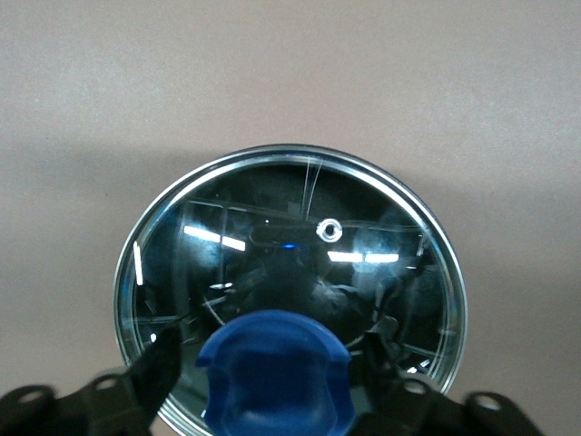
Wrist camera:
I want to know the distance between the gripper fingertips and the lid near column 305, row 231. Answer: 61 millimeters
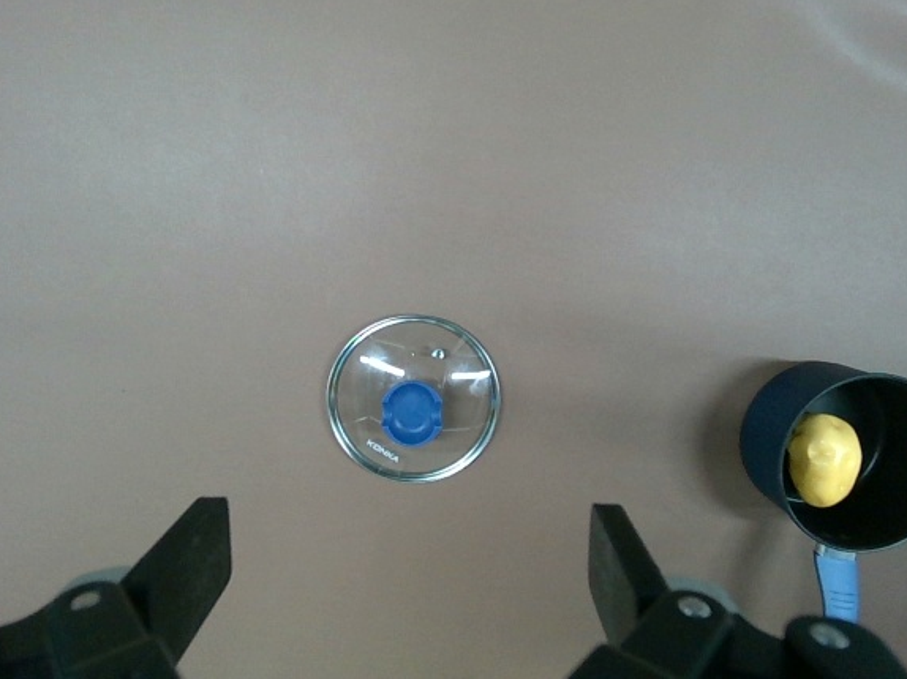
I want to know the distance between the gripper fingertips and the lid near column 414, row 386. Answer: 402 millimeters
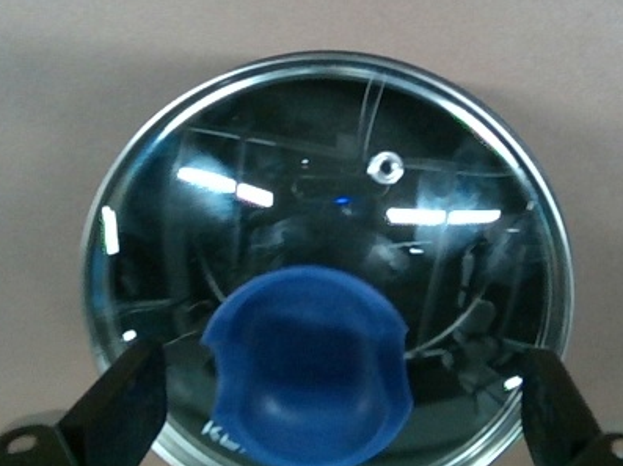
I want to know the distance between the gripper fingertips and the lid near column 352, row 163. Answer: 67 millimeters
